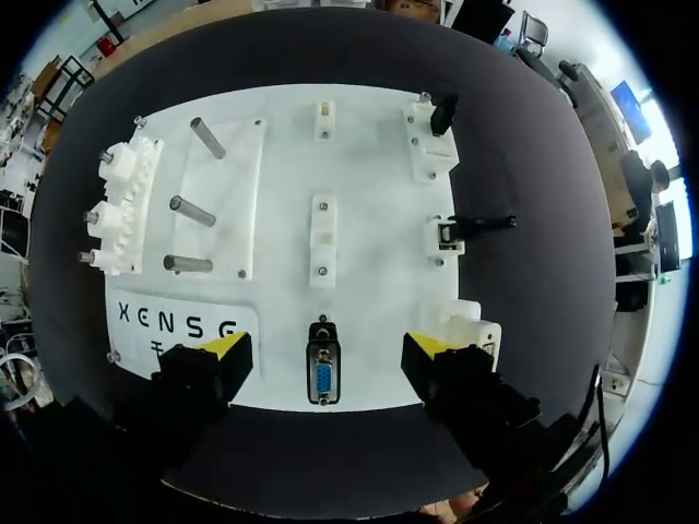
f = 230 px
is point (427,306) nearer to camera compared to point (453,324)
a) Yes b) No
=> b
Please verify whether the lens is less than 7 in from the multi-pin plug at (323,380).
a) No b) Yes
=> b
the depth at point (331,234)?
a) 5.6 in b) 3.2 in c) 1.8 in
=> a
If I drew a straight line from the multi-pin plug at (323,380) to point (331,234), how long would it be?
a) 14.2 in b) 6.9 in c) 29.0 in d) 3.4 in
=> d
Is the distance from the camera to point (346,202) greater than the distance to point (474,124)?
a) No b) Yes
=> a
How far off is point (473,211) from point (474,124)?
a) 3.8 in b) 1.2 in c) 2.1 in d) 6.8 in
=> a
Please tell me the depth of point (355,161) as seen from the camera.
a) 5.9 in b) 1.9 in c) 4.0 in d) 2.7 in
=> a
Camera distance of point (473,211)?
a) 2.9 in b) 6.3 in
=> b
